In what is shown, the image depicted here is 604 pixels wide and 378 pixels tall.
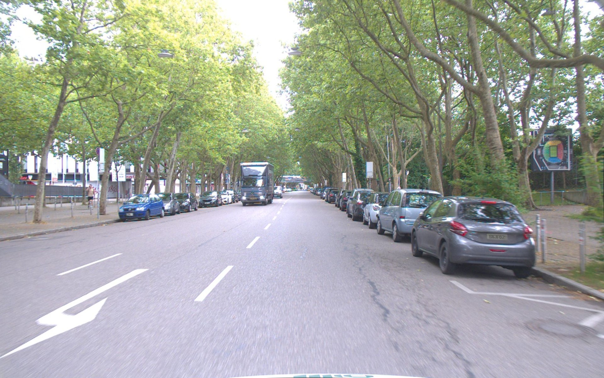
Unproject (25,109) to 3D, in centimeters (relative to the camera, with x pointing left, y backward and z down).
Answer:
(1668, -3003, -429)

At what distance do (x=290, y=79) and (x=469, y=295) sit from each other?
37.9m

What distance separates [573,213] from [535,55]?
3598 mm

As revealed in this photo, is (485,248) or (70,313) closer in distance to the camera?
(70,313)

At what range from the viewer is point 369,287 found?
7919 millimetres

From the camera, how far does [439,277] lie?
9215 millimetres

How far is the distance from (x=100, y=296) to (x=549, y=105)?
2924 cm

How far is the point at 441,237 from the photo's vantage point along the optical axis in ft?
33.3

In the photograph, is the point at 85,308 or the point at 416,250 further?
the point at 416,250

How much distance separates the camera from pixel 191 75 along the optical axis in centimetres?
3330

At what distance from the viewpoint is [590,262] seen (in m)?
9.33

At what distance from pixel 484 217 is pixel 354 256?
10.7ft

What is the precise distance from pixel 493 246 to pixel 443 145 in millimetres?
38881

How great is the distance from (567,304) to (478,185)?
26.8 ft

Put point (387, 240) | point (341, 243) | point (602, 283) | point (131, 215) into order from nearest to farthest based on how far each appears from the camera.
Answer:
point (602, 283) → point (341, 243) → point (387, 240) → point (131, 215)

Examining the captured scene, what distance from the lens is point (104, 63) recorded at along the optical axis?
72.2 feet

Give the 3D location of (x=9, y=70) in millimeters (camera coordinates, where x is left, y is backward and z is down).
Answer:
(18543, -31657, -6868)

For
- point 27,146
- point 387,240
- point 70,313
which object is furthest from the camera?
point 27,146

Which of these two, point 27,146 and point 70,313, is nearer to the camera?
point 70,313

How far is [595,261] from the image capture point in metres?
9.29

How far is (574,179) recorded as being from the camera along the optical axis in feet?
129

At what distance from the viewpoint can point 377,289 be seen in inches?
311

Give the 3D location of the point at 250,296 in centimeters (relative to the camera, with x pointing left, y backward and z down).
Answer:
(79, -719, 149)
